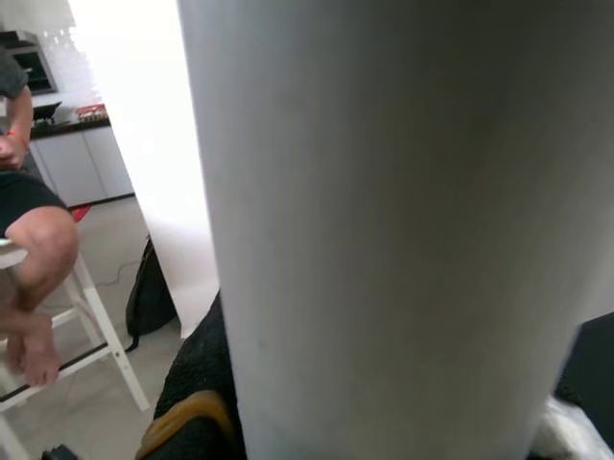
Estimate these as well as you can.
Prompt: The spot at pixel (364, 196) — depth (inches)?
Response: Roughly 1.9 in from the viewpoint.

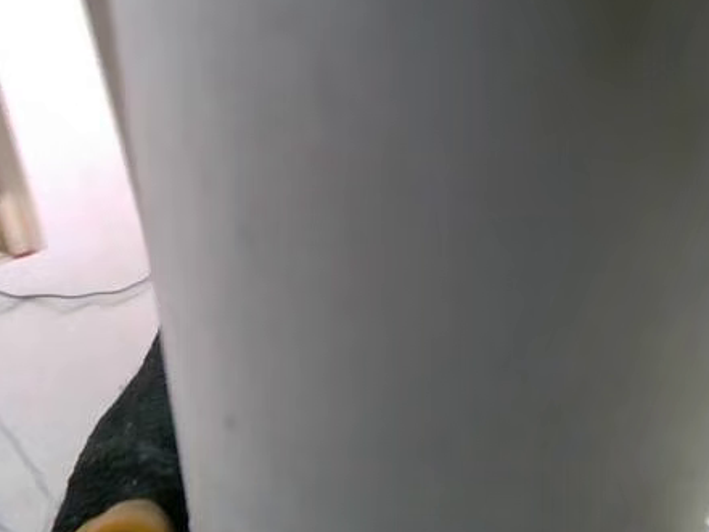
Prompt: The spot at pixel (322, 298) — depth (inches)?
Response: Roughly 2.1 in from the viewpoint.

